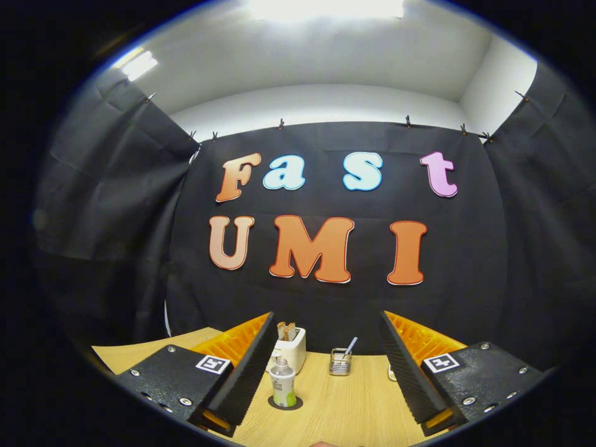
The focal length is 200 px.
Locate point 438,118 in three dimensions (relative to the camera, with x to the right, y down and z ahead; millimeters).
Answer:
(1219, -1144, 1282)

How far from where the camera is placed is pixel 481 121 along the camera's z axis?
1092mm

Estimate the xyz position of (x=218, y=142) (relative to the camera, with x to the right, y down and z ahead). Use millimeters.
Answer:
(-619, -695, 1347)

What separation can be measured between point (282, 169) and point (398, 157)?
58.8cm

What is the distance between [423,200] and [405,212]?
0.113 metres

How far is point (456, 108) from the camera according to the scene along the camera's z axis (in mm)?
1310

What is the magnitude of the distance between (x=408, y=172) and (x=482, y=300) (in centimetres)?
74.9

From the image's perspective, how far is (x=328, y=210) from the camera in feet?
2.804

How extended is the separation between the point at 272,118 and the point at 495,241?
182.8cm

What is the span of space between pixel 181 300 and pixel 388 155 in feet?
4.759

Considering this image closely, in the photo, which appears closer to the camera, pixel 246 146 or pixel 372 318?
pixel 372 318

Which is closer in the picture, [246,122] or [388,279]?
[388,279]

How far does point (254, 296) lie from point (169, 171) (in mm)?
1109

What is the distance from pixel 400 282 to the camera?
0.670 metres

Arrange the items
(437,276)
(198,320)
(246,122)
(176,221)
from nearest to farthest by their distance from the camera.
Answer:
(437,276) → (198,320) → (176,221) → (246,122)

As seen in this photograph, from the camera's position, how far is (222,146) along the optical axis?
1.305 metres

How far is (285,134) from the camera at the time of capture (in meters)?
1.137

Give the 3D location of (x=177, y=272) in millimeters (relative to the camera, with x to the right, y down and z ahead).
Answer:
(-736, 322, 1038)

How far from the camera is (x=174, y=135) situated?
116.3 centimetres

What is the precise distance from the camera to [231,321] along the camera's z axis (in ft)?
2.815

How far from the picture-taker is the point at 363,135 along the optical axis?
969mm

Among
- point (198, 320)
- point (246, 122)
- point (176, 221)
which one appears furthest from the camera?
point (246, 122)
